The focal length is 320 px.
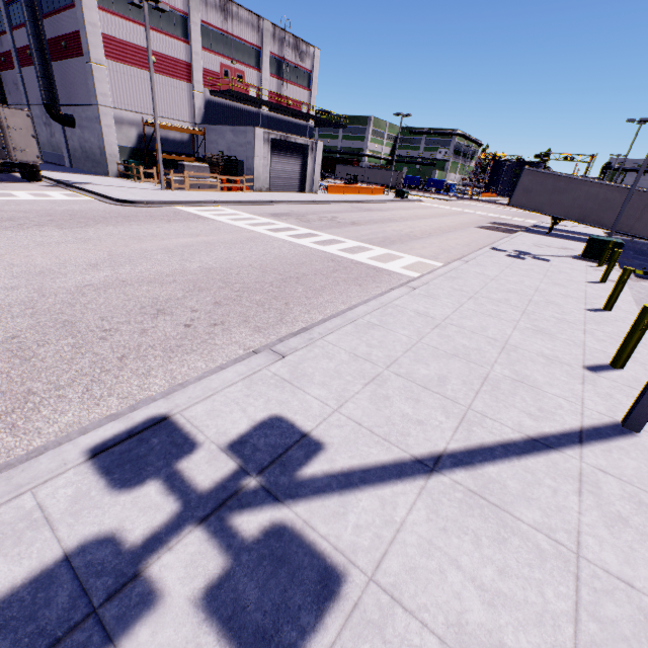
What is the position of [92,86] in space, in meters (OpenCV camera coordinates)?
(-16.83, -17.27, 23.56)

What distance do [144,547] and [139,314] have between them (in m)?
4.79

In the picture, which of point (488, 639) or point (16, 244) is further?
point (16, 244)

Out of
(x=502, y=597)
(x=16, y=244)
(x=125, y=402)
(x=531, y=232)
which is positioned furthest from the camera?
(x=531, y=232)

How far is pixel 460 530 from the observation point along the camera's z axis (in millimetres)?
2777

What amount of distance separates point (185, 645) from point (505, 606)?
7.06ft

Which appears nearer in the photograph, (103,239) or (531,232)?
(103,239)

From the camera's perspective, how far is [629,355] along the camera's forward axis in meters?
5.64

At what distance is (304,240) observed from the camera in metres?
13.9

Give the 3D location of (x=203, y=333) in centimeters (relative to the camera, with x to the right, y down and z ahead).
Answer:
(-217, 17, 582)

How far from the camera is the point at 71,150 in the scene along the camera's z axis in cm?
2936

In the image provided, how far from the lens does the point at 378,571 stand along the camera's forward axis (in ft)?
7.93

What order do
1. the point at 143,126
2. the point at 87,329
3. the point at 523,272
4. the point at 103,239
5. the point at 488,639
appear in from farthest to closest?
the point at 143,126 → the point at 523,272 → the point at 103,239 → the point at 87,329 → the point at 488,639

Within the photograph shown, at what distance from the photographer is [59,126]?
95.0 ft

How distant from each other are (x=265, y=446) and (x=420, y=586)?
5.81 ft

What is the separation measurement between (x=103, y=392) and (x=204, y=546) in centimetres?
273

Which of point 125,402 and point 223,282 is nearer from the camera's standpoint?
point 125,402

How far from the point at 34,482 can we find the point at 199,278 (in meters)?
6.16

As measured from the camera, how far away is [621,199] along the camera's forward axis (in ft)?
69.8

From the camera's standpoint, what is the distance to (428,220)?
26.1 metres

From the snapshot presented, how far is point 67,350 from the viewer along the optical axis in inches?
193

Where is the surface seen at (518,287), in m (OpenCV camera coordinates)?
(6.02, -1.14, 10.00)

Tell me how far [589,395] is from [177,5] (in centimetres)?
3718
